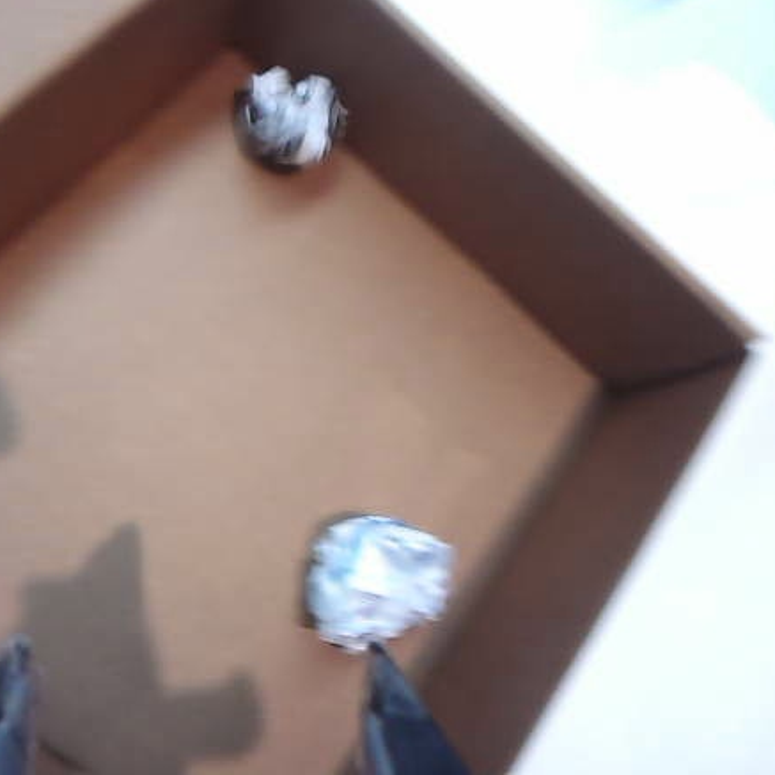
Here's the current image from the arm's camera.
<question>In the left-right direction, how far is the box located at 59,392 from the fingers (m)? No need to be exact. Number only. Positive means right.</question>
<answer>-0.06</answer>
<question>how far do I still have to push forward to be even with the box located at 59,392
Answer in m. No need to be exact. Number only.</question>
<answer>0.14</answer>
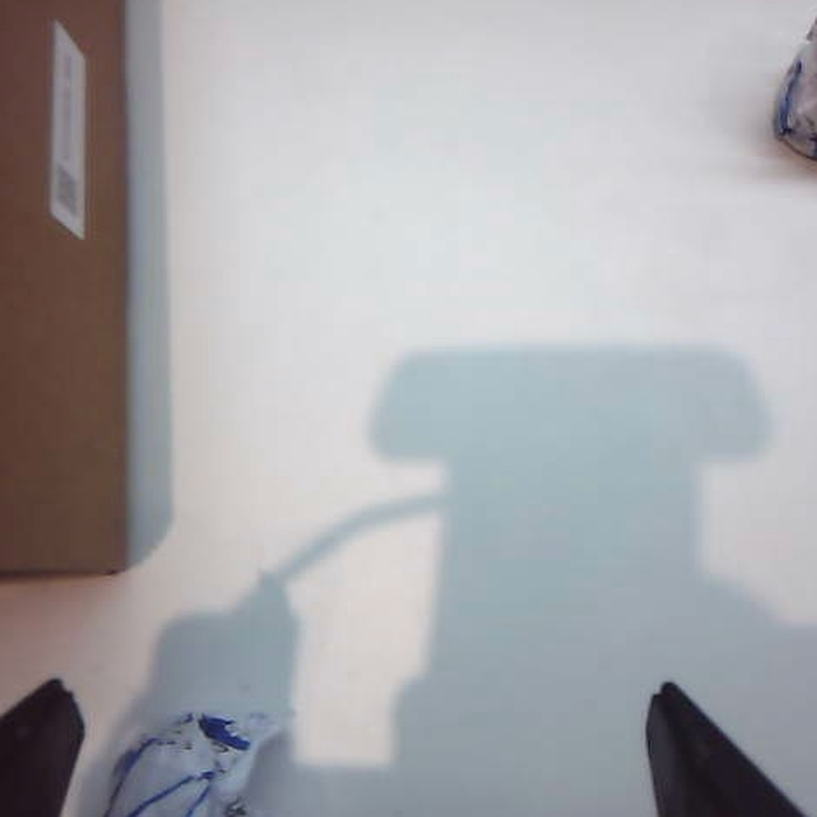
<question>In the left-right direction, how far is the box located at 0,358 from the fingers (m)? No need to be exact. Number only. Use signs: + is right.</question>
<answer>-0.06</answer>
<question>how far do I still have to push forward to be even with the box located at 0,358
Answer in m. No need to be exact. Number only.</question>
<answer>0.05</answer>
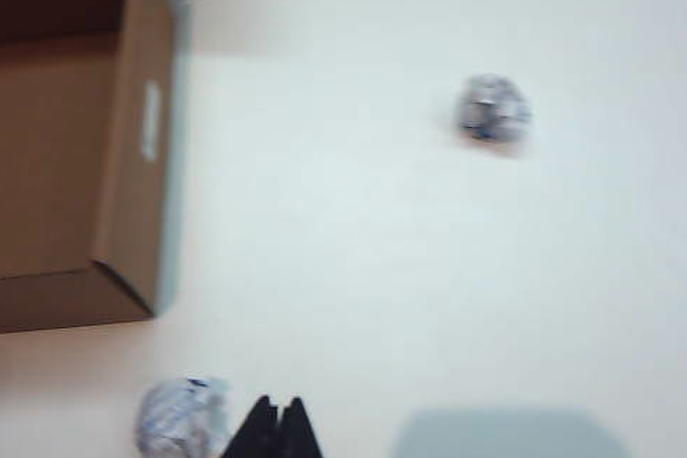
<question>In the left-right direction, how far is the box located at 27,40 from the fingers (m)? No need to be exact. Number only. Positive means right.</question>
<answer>-0.19</answer>
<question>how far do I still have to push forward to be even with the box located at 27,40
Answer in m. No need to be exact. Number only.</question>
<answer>0.31</answer>
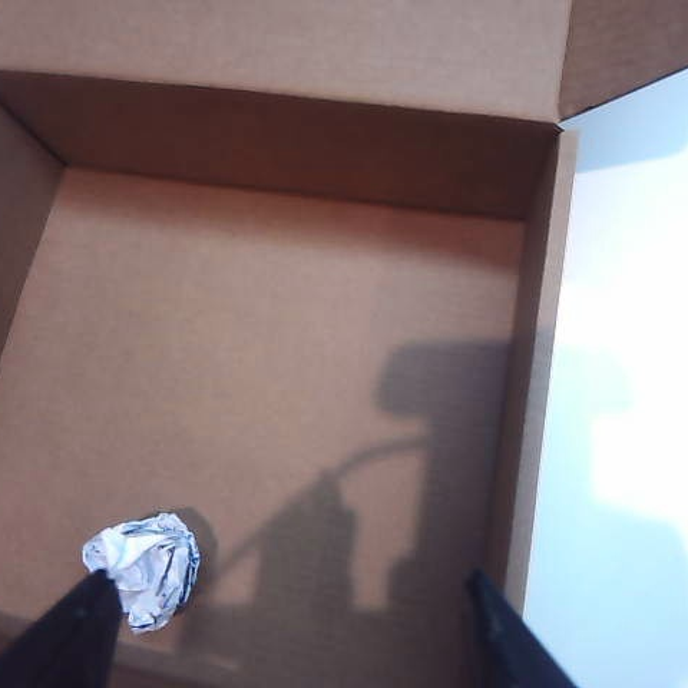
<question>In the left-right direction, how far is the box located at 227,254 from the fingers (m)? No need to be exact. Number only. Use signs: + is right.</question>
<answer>-0.04</answer>
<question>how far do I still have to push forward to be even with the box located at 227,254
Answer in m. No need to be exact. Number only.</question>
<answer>0.17</answer>
